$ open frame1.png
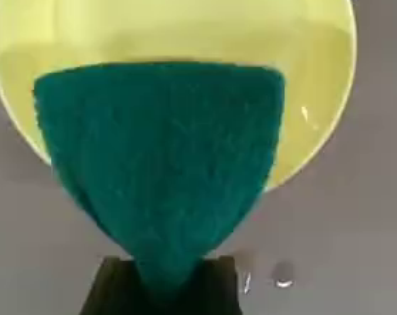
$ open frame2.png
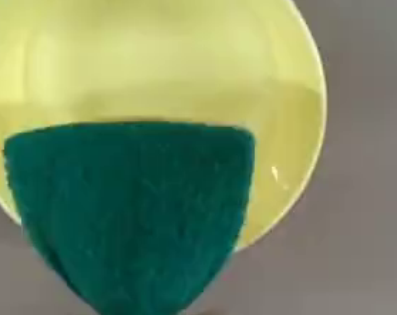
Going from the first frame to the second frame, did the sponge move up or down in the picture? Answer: down
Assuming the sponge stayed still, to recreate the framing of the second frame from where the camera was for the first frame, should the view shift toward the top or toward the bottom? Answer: toward the top
